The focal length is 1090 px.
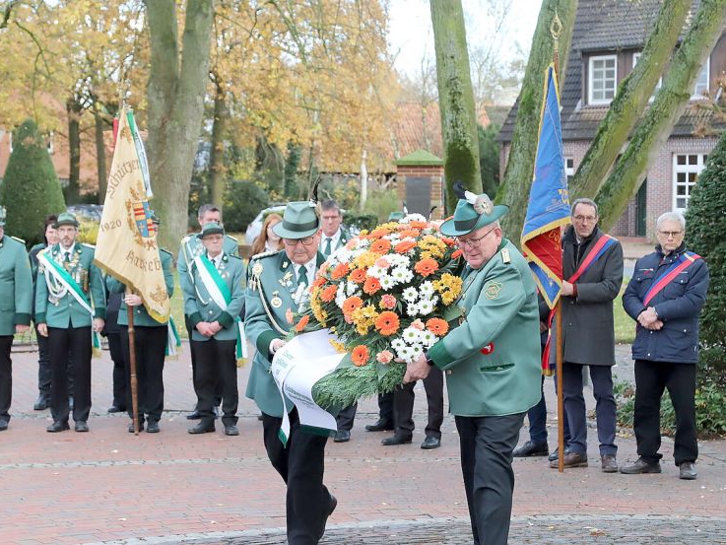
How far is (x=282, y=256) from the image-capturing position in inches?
261

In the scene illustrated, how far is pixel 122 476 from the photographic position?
8.39 meters

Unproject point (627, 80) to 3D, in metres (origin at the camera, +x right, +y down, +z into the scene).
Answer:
(2.86, -2.08, 11.92)

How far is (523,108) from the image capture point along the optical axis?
12.2m

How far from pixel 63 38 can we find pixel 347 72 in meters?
8.62

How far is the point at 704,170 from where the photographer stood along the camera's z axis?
9866 millimetres

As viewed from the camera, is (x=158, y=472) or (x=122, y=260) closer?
(x=158, y=472)

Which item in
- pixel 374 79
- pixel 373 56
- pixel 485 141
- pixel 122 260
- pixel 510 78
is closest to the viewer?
pixel 122 260

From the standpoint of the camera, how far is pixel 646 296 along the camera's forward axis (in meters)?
8.41

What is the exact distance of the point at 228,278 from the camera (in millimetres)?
10303

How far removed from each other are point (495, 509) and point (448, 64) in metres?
8.06

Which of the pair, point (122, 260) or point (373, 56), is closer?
point (122, 260)

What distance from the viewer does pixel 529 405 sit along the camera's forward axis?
19.3 ft

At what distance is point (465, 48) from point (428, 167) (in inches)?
219

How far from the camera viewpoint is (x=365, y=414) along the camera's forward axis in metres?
11.5

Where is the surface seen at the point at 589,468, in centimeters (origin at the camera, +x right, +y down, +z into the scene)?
(180, 155, 870)

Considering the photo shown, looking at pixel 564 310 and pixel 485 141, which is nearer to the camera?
pixel 564 310

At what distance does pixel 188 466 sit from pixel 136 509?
5.03 ft

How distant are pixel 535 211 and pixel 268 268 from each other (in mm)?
2637

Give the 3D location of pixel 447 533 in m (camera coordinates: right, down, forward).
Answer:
(0.52, 1.59, 6.67)

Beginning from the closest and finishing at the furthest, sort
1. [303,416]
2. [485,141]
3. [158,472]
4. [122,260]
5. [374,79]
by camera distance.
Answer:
[303,416]
[158,472]
[122,260]
[374,79]
[485,141]

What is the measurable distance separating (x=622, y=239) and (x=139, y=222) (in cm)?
3365

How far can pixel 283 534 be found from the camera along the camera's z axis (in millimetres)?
6624
